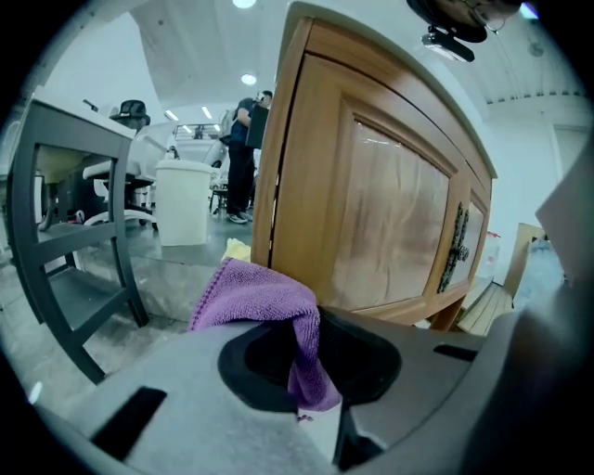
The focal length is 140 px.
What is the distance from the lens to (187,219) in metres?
0.560

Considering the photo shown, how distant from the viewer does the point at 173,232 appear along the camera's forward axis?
0.524 meters

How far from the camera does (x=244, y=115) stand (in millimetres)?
1170

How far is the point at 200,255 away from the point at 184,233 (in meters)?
0.168

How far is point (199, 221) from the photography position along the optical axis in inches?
23.75

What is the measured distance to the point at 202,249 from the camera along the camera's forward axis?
0.592 metres

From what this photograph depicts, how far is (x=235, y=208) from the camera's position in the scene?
1.509 m

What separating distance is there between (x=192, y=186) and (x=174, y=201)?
0.113 metres

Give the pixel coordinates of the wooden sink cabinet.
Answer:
(391, 212)

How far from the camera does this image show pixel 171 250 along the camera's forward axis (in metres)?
0.491

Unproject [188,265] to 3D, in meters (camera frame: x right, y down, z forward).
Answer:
(-0.417, 0.103, 0.429)

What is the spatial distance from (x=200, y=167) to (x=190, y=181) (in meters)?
0.080

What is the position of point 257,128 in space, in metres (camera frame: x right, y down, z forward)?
(-0.430, -1.049, 1.113)

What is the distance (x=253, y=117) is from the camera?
1.076m

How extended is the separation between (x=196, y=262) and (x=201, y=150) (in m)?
7.052
